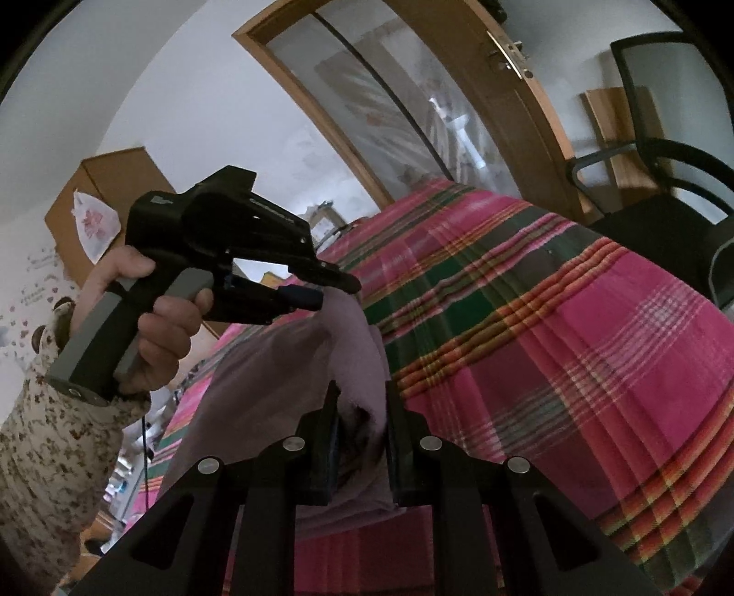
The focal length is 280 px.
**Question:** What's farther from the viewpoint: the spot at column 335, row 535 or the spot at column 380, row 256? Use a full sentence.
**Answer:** Of the spot at column 335, row 535 and the spot at column 380, row 256, the more distant from the viewpoint is the spot at column 380, row 256.

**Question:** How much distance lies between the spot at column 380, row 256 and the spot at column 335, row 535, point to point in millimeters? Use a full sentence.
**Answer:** The actual distance between the spot at column 380, row 256 and the spot at column 335, row 535 is close to 363 millimetres.

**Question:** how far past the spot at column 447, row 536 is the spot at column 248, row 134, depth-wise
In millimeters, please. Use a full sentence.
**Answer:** Compared with the spot at column 447, row 536, the spot at column 248, row 134 is farther from the lens by 1214 millimetres.

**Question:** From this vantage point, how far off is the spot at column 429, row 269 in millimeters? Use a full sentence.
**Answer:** The spot at column 429, row 269 is at a depth of 288 millimetres.

